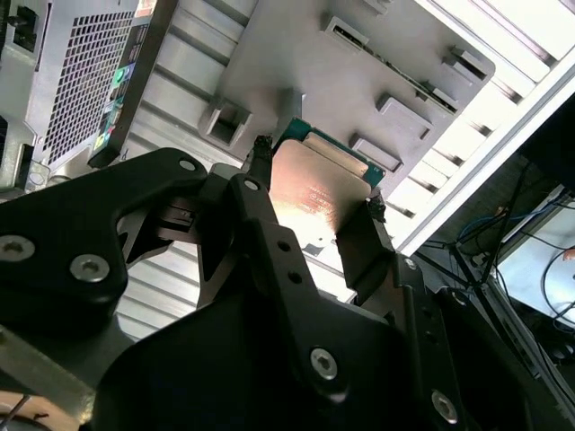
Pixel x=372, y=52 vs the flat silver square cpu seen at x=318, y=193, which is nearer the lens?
The flat silver square cpu seen at x=318, y=193.
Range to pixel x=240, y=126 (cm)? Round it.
33 centimeters.
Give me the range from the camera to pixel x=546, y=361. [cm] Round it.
100 centimeters.
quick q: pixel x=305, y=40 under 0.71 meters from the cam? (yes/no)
Yes.
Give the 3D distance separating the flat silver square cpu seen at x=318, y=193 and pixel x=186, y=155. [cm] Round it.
6 centimeters.
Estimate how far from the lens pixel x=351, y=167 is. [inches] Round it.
6 inches.
